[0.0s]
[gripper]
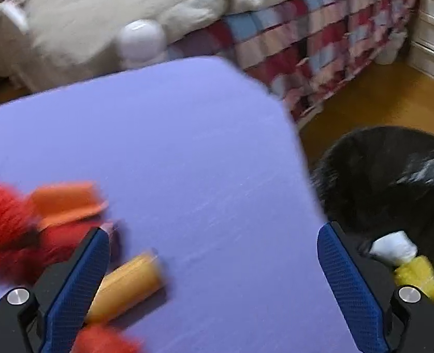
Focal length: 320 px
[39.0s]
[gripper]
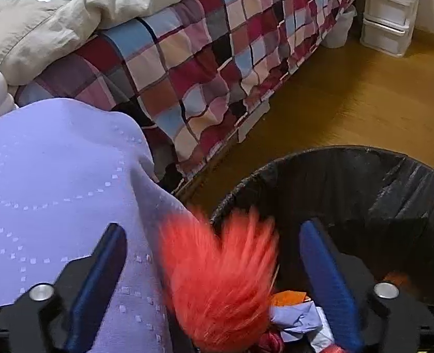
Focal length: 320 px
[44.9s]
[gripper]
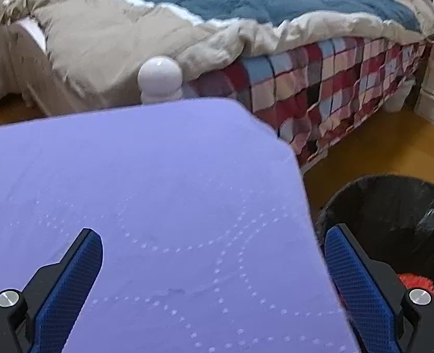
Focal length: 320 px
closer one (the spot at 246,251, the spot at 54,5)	The spot at 246,251.
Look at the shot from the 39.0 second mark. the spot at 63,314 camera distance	2.6 inches.
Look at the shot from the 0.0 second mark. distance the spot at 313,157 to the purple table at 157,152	37.6 inches.
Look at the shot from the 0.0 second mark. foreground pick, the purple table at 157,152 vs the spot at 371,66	The purple table at 157,152.
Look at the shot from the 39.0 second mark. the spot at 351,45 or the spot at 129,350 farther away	The spot at 351,45.
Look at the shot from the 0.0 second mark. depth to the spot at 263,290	7.0 inches.
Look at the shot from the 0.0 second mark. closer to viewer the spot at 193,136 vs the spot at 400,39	The spot at 193,136.
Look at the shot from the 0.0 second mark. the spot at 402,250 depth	14.4 inches.
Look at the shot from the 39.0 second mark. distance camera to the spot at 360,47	59.6 inches.
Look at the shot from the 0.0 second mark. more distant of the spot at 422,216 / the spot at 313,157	The spot at 313,157.
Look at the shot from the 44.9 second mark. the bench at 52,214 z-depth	9.9 inches.
